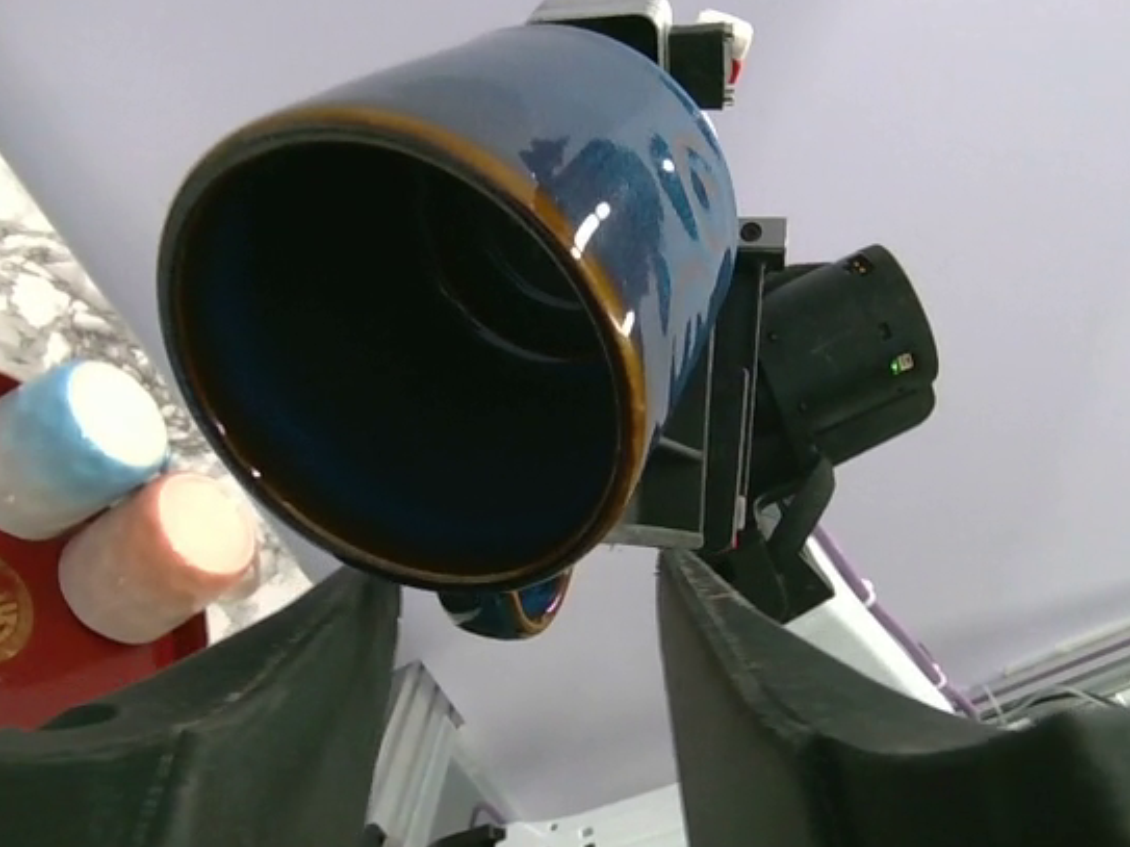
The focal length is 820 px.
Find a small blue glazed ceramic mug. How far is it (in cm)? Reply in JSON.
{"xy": [446, 273], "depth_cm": 14.3}
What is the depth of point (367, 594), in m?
0.120
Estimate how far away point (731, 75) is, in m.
0.247
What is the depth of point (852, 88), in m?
0.621
